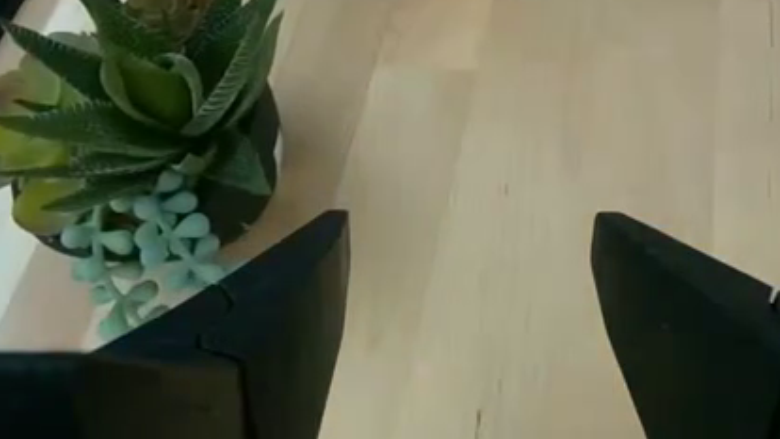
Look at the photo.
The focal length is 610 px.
vertical offset of the small potted succulent located at (157, 100) from the tool axis in the tool frame, in cm? Positive means up. 0.5
From the jaws, how far left or right is the small potted succulent located at (157, 100), in cm? Positive means right. -8.2
how much further forward from the jaw tips to the small potted succulent located at (157, 100)
Report lengths in cm. 7.1
